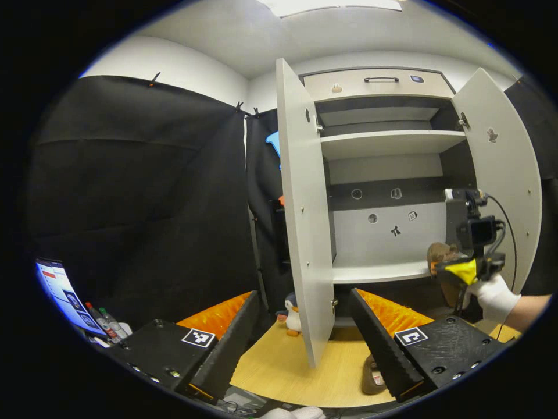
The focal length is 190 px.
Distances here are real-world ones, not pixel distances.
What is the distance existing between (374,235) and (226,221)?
3.101ft

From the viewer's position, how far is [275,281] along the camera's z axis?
146.6cm

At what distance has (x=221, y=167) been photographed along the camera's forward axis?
1.233 m

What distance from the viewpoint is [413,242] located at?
24.12 inches

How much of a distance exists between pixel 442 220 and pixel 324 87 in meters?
0.778

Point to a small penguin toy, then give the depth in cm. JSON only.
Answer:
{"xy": [290, 314], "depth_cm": 66.0}

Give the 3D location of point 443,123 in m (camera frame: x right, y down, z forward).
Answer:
(0.615, -0.395, 0.432)

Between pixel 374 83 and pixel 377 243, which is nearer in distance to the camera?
pixel 374 83

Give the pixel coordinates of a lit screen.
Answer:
(63, 294)

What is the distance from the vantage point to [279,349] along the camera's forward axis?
0.545 metres

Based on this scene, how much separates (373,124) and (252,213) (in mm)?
1135

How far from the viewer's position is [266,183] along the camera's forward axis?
56.69 inches

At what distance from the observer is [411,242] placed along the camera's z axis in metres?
0.616

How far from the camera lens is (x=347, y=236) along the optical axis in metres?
0.732

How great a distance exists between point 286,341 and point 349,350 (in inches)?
10.33

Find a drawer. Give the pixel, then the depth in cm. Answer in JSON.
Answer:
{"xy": [380, 82], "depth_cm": 44.4}

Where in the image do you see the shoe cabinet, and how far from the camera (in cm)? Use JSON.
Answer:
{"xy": [386, 145], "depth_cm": 53.1}

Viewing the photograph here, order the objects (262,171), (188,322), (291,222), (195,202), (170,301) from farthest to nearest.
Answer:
(262,171) > (195,202) > (170,301) > (291,222) > (188,322)

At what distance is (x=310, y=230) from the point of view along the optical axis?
12.50 inches

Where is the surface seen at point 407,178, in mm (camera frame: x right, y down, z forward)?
(526, -152, 625)

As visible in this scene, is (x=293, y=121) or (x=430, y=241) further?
(x=430, y=241)
